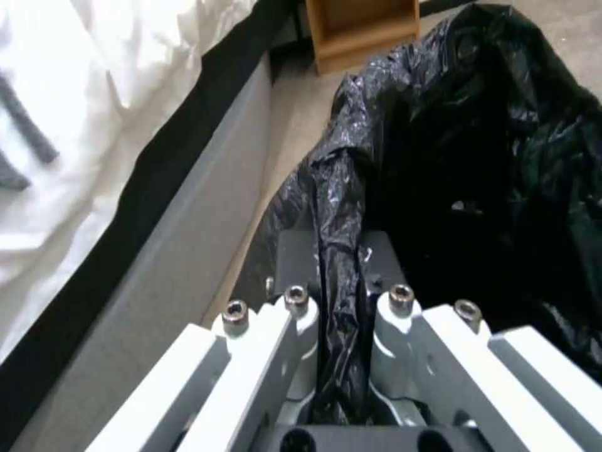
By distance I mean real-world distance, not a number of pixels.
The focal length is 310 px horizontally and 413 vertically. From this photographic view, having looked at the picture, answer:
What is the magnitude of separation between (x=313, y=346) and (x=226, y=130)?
25.98 inches

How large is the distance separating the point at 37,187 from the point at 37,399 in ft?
0.60

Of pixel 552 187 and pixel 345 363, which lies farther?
pixel 552 187

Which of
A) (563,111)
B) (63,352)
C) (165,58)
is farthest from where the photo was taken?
(165,58)

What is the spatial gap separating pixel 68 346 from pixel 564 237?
1.537 ft

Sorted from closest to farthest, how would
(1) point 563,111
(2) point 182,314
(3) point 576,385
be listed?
(3) point 576,385 → (1) point 563,111 → (2) point 182,314

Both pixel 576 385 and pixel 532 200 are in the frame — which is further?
pixel 532 200

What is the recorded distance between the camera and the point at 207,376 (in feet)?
0.25

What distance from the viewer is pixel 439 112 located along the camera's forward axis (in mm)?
148

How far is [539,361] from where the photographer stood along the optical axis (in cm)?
7.1

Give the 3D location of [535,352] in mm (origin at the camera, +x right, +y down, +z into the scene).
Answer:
(56, 23, 73)

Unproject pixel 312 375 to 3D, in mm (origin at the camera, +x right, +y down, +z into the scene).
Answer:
(3, 35, 95)

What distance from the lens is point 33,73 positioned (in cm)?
28.0

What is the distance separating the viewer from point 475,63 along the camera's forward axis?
0.461ft

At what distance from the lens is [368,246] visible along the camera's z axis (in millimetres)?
114

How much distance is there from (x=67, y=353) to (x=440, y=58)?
442mm

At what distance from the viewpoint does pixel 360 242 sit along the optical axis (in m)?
0.12

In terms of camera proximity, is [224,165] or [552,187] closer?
[552,187]

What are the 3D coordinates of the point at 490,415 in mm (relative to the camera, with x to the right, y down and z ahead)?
(38, 29, 61)

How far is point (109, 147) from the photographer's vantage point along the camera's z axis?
364 millimetres

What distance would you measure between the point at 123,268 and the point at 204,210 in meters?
0.18

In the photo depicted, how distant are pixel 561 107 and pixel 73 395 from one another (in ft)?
1.65

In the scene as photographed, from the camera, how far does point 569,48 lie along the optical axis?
0.86 m
